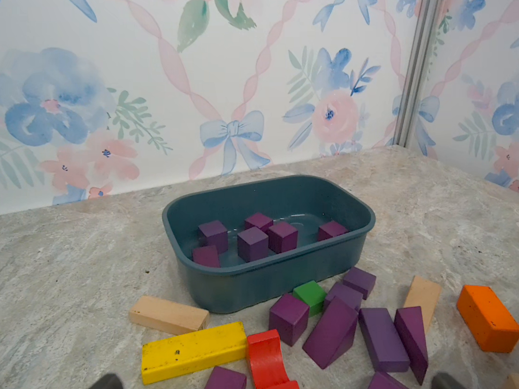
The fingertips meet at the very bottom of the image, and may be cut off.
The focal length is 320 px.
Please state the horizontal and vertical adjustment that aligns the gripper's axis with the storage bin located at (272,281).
The sideways and vertical offset from the gripper's axis to the storage bin located at (272,281) is 0.6 centimeters to the left and 12.8 centimeters down.
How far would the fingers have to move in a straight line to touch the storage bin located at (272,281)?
The storage bin located at (272,281) is 23.6 centimeters away.
